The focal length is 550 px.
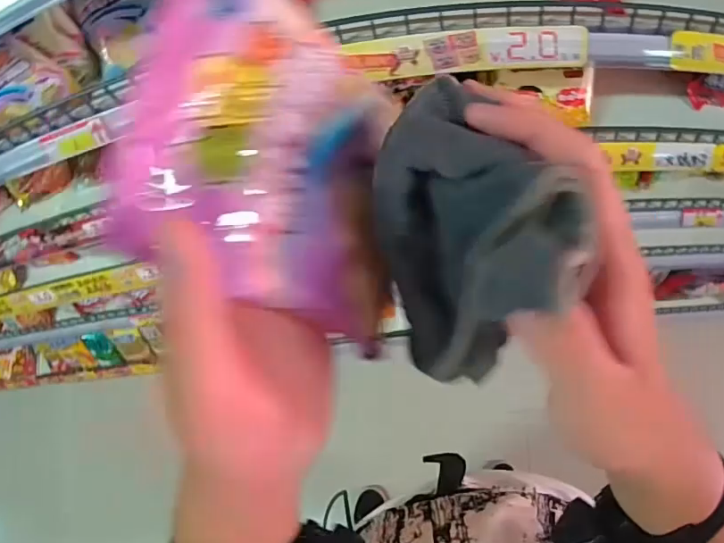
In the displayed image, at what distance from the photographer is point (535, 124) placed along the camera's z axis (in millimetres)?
188

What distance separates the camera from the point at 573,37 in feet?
1.537

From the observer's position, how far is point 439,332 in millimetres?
226

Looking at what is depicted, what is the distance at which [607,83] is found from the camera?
691 mm

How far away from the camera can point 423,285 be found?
0.217 meters

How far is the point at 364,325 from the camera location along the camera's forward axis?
0.243 meters

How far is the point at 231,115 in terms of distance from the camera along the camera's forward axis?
186 mm

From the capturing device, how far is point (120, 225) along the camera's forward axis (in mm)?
162
